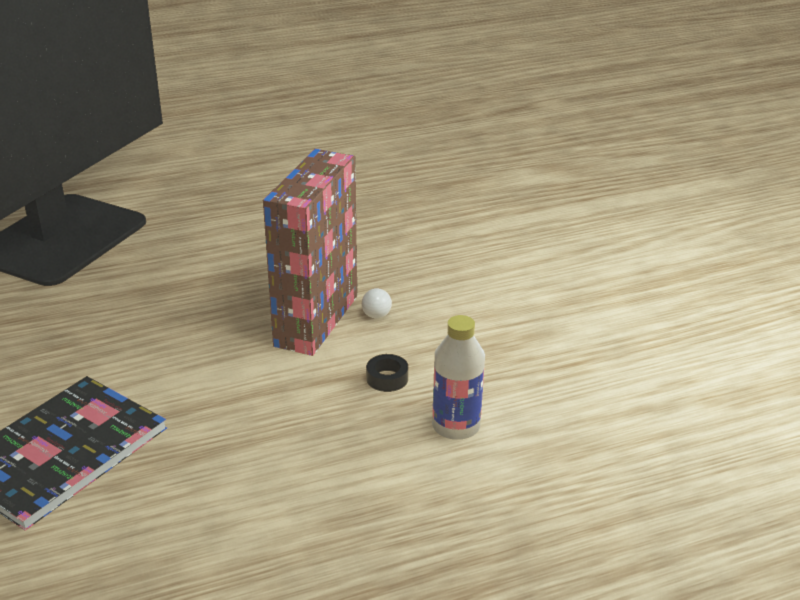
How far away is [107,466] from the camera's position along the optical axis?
1.17 meters

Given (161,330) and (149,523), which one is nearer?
(149,523)

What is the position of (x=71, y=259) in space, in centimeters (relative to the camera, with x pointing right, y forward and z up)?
(-46.8, 152.1, 5.8)

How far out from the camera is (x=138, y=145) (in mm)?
1854

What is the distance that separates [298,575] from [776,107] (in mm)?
1410

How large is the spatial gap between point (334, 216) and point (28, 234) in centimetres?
53.4

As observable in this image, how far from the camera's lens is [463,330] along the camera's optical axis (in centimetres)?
115.3

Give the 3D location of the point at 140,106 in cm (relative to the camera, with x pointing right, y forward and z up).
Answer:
(-40.4, 166.2, 30.1)

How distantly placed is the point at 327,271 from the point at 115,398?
0.980 ft

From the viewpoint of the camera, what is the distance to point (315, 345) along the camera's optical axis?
4.431 ft

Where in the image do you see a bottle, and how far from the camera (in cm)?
(458,381), 117.5 cm

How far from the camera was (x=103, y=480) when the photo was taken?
1.16 m

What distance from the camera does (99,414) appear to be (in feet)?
4.04

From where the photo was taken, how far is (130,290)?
147.3 centimetres

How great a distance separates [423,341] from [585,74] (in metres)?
0.98

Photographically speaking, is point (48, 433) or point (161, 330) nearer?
point (48, 433)

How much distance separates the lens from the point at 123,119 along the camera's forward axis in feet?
5.36

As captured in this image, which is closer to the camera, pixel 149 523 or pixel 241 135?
pixel 149 523
